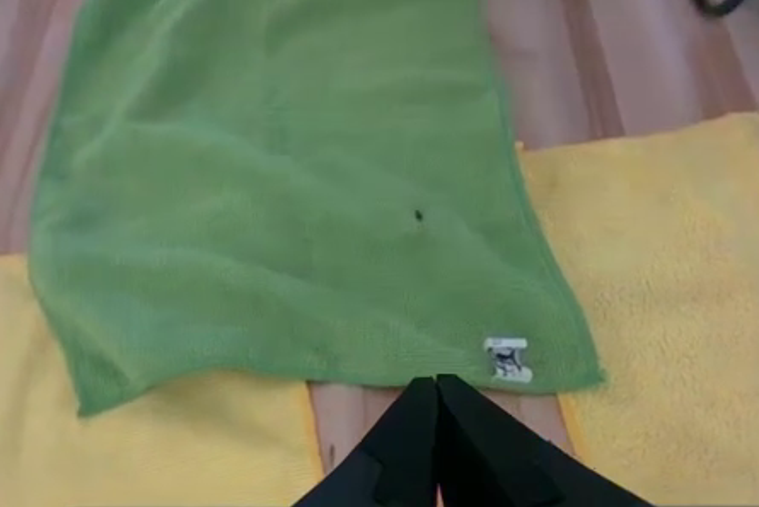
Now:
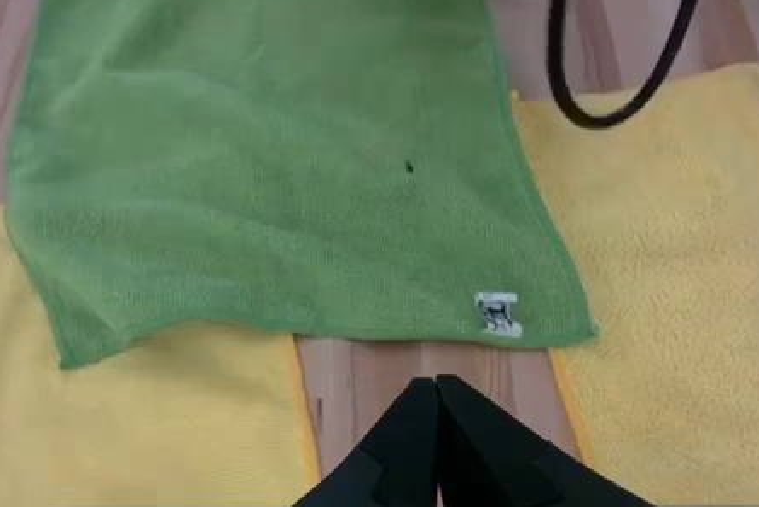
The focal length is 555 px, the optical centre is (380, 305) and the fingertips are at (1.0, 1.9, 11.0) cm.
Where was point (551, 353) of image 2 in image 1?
[560, 399]
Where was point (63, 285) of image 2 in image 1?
[82, 332]
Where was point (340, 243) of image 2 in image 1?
[350, 290]
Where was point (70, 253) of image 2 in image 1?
[89, 300]
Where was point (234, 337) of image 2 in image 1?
[248, 385]
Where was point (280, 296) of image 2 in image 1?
[293, 343]
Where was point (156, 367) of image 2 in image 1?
[171, 415]
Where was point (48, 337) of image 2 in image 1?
[67, 383]
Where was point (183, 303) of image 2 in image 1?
[198, 350]
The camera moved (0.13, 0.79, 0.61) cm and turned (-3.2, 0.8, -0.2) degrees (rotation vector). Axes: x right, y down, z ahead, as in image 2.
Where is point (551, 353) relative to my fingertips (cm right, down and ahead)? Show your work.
Same point in image 1: (560, 399)
Lens distortion: small
With the camera's turn undone = (560, 399) rotated by (3.2, -0.8, 0.2) degrees = (550, 368)
Shift in y = 368 - 353 = 15 px
Pixels from centre = 368 - 305 = 63 px
Depth = (focal length · move down - pixels from centre · move ahead) / shift = (555 · 0.79 - 63 · 0.61) / 15 = (438.45 - 38.43) / 15 = 400.02 / 15 = 26.7 cm
Right of the camera = (x - centre x) · depth / focal length = (551 - 380) · 26.7 / 555 = 8.2 cm
Down from the camera = (y - centre y) · depth / focal length = (353 - 305) · 26.7 / 555 = 2.3 cm
From the fingertips = (right, down, depth) - fingertips = (8.2, 2.3, 26.7) - (1.0, 1.9, 11.0) = (7.2, 0.4, 15.7) cm
If I closed now, would that point be between the fingertips? no
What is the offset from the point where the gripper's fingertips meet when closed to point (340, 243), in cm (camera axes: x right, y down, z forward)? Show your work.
Same point in image 1: (350, 290)
Lens distortion: small
With the camera's turn undone = (350, 290) rotated by (3.2, -0.8, 0.2) degrees = (342, 259)
Shift in y = 259 - 243 = 16 px
Pixels from centre = 259 - 305 = -46 px
Depth = (focal length · move down - pixels from centre · move ahead) / shift = (555 · 0.79 - (-46) · 0.61) / 16 = (438.45 - (-28.06)) / 16 = 466.51 / 16 = 29.2 cm
Right of the camera = (x - centre x) · depth / focal length = (340 - 380) · 29.2 / 555 = -2.1 cm
Down from the camera = (y - centre y) · depth / focal length = (243 - 305) · 29.2 / 555 = -3.3 cm
From the fingertips = (right, down, depth) - fingertips = (-2.1, -3.3, 29.2) - (1.0, 1.9, 11.0) = (-3.1, -5.2, 18.2) cm
If I closed now, would that point be between the fingertips? no
